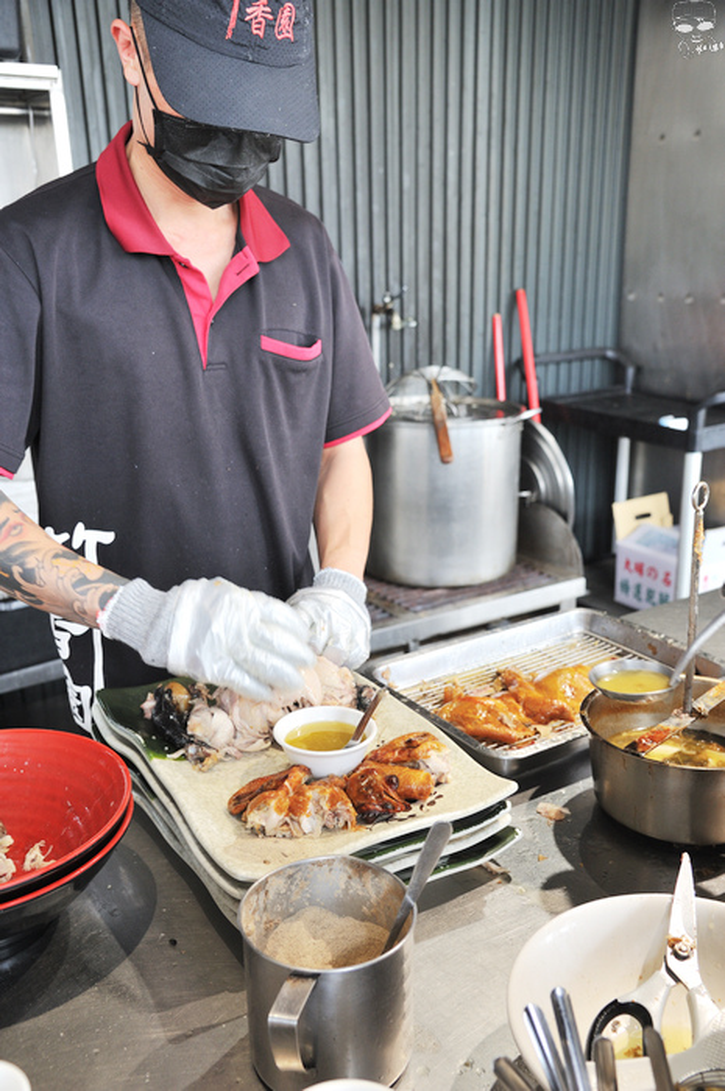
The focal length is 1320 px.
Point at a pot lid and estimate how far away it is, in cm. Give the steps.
Location: (457, 410)
Edges: (392, 406), (526, 412)
Span in pixels = sqrt((526 - 392)^2 + (412 - 406)^2) = 134 px
Physical span ≈ 26.4 cm
Distance from the camera = focal length * physical span / span in pixels = 1320 * 26.4 / 134 = 260.1 cm
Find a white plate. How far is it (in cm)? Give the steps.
Location: (275, 850)
Edges: (181, 812), (515, 784)
Span in pixels = sqrt((515 - 181)^2 + (812 - 784)^2) = 335 px
Physical span ≈ 29.6 cm
Distance from the camera = focal length * physical span / span in pixels = 1320 * 29.6 / 335 = 116.6 cm
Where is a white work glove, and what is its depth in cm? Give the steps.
Location: (212, 635)
Edges: (103, 610), (314, 660)
Span in pixels = sqrt((314 - 103)^2 + (660 - 610)^2) = 217 px
Physical span ≈ 20.3 cm
Distance from the camera = focal length * physical span / span in pixels = 1320 * 20.3 / 217 = 123.5 cm
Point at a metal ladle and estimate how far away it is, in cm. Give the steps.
Location: (420, 876)
Edges: (384, 953), (445, 822)
Span in pixels = sqrt((445 - 384)^2 + (953 - 822)^2) = 145 px
Physical span ≈ 10.8 cm
Distance from the camera = focal length * physical span / span in pixels = 1320 * 10.8 / 145 = 98.3 cm
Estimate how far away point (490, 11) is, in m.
2.988
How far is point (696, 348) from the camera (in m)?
3.355
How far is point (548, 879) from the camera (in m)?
1.157
